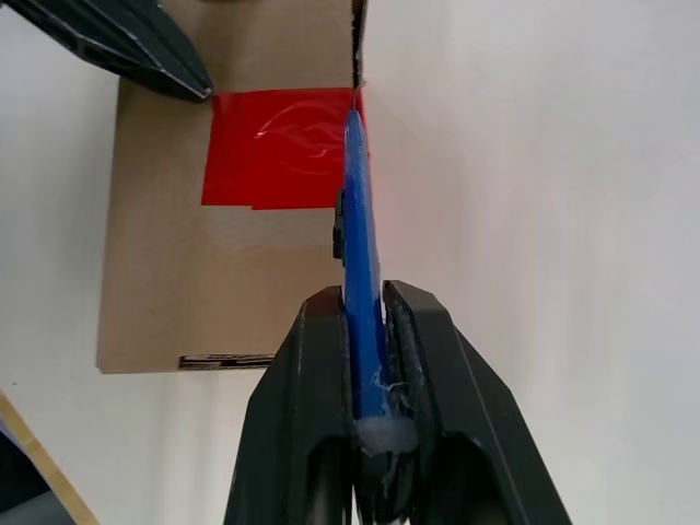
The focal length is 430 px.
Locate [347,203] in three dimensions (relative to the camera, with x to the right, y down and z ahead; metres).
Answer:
(0.001, -0.014, 0.101)

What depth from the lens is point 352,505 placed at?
0.064 m

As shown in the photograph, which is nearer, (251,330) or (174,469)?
(251,330)

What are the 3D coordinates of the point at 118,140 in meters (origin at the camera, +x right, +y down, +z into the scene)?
(-0.074, -0.040, 0.140)

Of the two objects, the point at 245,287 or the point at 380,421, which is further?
the point at 245,287

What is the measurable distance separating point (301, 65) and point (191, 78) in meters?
0.036

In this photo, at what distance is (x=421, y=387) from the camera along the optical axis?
0.063 metres

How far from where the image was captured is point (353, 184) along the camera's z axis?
0.104m

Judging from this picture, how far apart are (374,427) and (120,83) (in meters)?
0.143

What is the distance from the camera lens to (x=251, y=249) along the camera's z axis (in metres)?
0.130

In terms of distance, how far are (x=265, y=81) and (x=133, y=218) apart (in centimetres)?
6.2

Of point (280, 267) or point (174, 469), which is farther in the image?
point (174, 469)

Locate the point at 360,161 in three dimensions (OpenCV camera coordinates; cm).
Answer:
(0.4, -2.6, 11.3)

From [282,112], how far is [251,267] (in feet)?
0.174

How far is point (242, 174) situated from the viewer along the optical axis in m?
0.136

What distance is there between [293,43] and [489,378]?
0.422 feet

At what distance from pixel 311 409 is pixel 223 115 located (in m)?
0.113

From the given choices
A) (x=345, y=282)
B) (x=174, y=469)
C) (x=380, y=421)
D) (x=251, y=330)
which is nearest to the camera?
(x=380, y=421)

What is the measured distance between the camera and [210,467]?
20.0 centimetres

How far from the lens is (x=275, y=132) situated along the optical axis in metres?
0.140

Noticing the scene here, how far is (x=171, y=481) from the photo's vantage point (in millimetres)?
202

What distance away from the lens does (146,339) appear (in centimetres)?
12.4

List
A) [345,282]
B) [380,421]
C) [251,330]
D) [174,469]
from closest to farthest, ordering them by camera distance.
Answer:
[380,421]
[345,282]
[251,330]
[174,469]
